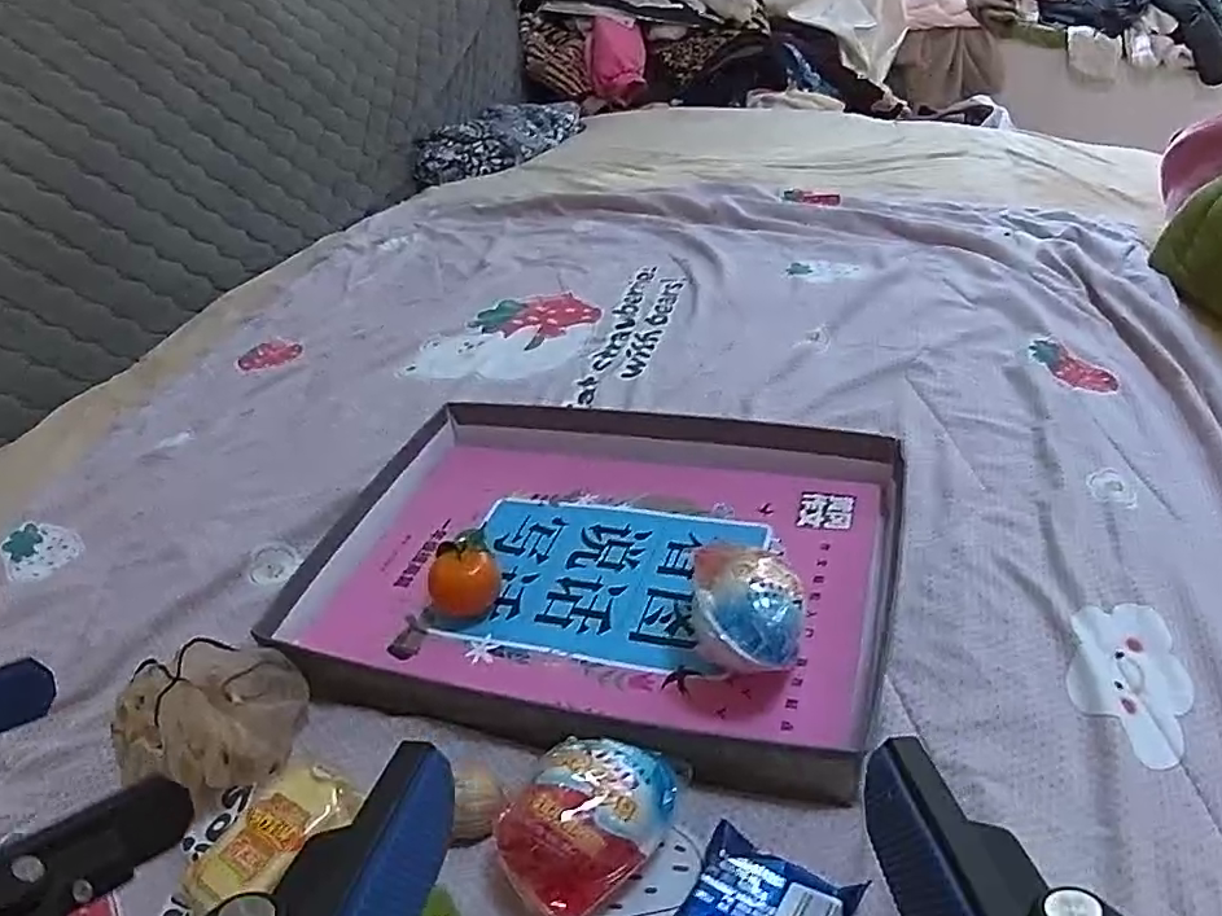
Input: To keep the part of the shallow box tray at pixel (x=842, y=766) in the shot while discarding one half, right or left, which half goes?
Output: left
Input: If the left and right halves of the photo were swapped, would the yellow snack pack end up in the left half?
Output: no
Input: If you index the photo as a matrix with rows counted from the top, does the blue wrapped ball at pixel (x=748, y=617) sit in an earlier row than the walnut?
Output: yes
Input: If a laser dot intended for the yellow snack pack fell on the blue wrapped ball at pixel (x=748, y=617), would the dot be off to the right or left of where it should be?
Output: right
